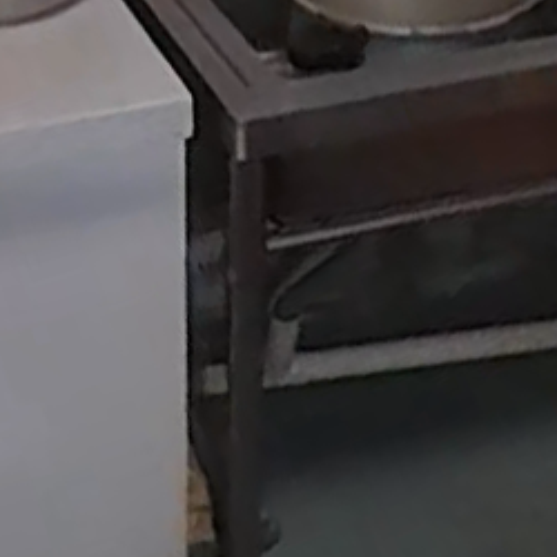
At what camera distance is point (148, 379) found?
1.478 m

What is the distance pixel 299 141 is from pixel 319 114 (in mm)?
47

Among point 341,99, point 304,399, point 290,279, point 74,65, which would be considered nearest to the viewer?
point 74,65

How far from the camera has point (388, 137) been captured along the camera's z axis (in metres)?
1.471

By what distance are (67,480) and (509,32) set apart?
0.726 meters

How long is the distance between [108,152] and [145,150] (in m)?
0.038

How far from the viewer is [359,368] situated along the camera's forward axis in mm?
2213

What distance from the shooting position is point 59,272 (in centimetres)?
133.4

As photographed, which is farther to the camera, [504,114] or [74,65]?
[504,114]

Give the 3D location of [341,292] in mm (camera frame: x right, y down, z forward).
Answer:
(87, 20, 1852)

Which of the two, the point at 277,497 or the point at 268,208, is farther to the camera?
the point at 277,497

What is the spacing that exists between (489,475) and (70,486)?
0.743 metres

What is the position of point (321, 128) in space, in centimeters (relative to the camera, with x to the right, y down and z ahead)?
(4.5, -15.8, 141.9)

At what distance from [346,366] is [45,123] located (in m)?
1.077

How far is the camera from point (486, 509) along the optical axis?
2011 mm

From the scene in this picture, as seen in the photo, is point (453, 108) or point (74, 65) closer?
point (74, 65)

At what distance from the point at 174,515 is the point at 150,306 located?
36.4 cm

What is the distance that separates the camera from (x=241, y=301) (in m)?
1.803

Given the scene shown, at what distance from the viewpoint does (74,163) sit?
125.3cm

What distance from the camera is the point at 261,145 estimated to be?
4.704 ft

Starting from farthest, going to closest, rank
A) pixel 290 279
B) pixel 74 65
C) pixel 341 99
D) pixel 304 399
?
pixel 304 399 > pixel 290 279 > pixel 341 99 > pixel 74 65

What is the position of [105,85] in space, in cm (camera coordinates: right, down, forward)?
(-15.9, -17.7, 121.6)

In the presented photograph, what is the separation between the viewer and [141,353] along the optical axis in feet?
4.737
